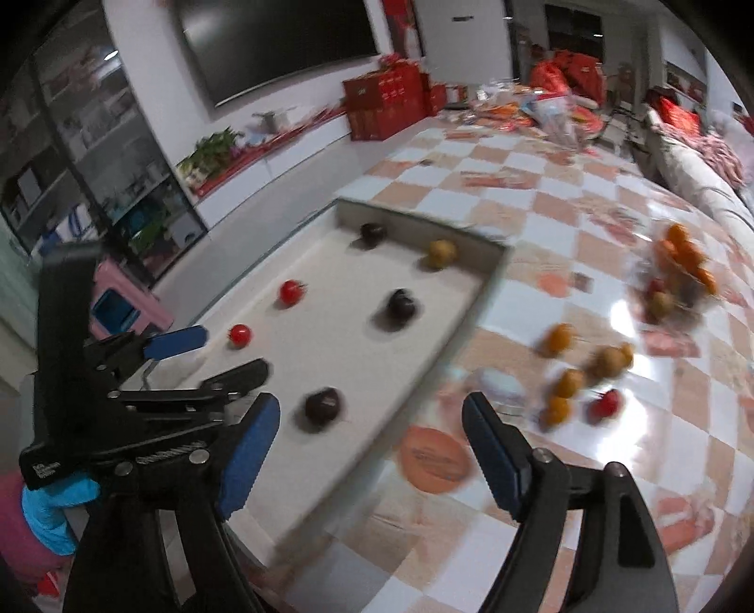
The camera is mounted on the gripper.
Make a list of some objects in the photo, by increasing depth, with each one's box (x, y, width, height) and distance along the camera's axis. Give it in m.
- red cherry tomato: [592, 389, 31, 30], 0.142 m
- small orange fruit: [544, 396, 27, 30], 0.154 m
- dark purple round fruit: [304, 387, 39, 40], 0.175 m
- small orange fruit: [546, 323, 29, 32], 0.181 m
- dark purple round fruit: [386, 289, 32, 36], 0.215 m
- red cherry tomato: [228, 324, 25, 24], 0.238 m
- white shallow box: [149, 199, 359, 368], 0.249 m
- red cherry tomato: [279, 280, 27, 26], 0.254 m
- dark purple round fruit: [360, 223, 27, 26], 0.286 m
- clear plastic bag: [533, 94, 47, 56], 0.547 m
- red gift box: [343, 71, 56, 40], 1.629 m
- red gift box: [404, 93, 22, 33], 2.066 m
- red gift box: [425, 84, 22, 32], 2.155 m

